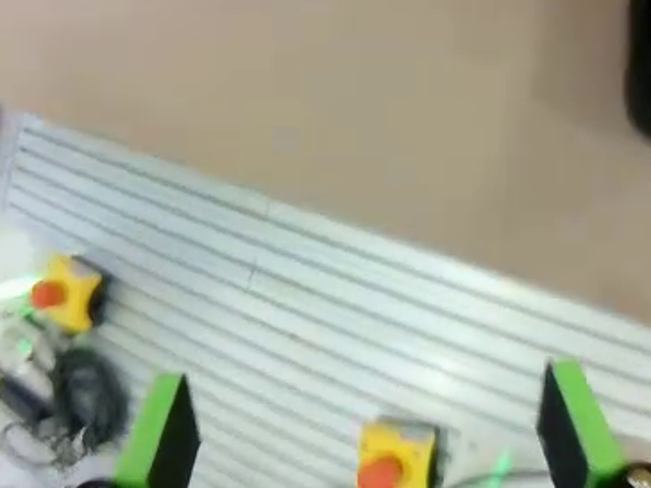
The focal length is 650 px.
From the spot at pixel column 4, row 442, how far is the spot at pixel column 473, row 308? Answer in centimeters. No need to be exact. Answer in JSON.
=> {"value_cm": 82}
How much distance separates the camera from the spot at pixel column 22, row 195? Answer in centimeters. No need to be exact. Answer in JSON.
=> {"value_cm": 95}
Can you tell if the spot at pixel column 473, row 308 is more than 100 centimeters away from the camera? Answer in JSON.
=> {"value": false}
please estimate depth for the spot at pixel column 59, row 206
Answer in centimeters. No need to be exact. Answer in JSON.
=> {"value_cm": 91}
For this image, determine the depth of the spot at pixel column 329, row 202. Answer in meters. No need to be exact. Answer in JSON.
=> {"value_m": 0.56}
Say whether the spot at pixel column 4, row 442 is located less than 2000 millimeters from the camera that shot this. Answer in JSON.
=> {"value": true}
